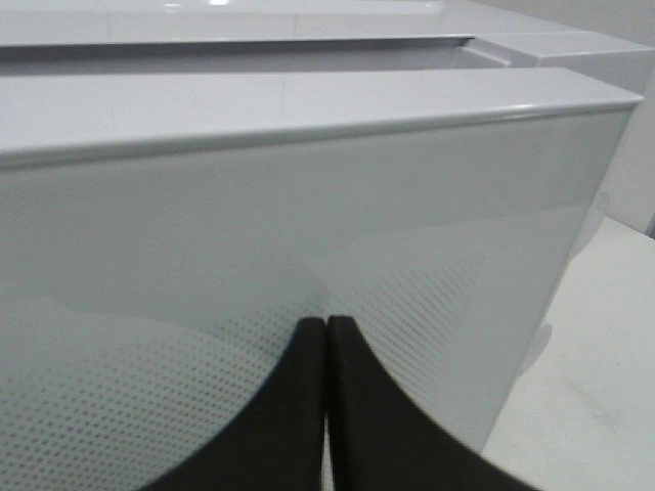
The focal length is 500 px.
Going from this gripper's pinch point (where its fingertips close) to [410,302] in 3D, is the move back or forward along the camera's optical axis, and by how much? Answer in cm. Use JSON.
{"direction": "forward", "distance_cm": 2.2}

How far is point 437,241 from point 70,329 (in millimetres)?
89

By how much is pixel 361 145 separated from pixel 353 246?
2.5 centimetres

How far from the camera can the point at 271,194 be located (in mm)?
102

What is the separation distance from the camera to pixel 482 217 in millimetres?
142

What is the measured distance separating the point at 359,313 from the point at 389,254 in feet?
0.059

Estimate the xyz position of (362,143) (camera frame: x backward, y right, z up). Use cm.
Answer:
(-10.8, 0.8, 1.7)

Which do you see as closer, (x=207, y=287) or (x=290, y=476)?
(x=290, y=476)

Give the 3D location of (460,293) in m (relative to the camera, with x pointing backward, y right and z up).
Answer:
(-0.154, 0.041, -0.021)

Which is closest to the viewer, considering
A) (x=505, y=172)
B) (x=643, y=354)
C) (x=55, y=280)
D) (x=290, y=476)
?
(x=290, y=476)

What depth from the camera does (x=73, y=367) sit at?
96 millimetres

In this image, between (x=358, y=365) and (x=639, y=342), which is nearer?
(x=358, y=365)

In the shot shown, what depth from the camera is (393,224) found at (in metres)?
0.124

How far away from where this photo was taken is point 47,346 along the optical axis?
0.091 metres

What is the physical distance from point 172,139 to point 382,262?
6.3cm

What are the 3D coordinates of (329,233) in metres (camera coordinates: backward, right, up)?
(-0.114, 0.001, -0.002)

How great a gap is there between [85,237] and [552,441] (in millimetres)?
353

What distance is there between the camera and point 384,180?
116 mm

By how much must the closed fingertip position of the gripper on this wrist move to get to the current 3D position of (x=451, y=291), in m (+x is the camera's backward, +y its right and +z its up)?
(-0.030, 0.038, 0.012)

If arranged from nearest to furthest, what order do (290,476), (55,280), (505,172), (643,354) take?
(290,476) < (55,280) < (505,172) < (643,354)

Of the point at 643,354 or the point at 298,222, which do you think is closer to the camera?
the point at 298,222

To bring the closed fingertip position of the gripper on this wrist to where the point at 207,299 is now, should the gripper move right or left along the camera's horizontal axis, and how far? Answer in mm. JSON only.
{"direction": "left", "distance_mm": 24}

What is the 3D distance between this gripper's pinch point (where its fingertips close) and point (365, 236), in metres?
0.030

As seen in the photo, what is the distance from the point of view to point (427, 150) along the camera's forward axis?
118 millimetres

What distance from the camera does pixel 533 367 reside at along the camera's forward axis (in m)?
0.399

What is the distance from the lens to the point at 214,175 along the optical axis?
0.093m

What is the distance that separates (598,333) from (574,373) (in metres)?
0.062
